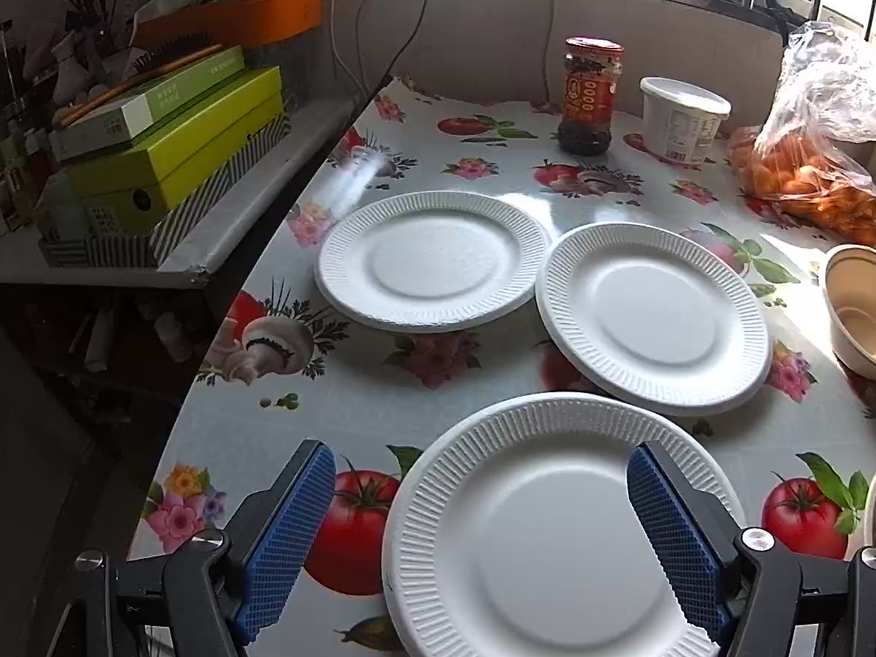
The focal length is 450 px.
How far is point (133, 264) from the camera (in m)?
0.349
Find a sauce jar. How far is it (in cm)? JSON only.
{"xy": [592, 60], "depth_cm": 41.3}
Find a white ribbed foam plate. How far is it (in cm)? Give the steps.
Position in the image: (436, 260)
Endpoints: (318, 261), (540, 261)
Apparent size = 540 − 318 = 222 px
Real size ≈ 16.3 cm
Distance = focal length × real size ÷ apparent size = 450 × 16.3 ÷ 222 = 33.0 cm
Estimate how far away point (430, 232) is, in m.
0.362
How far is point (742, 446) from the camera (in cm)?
23.0
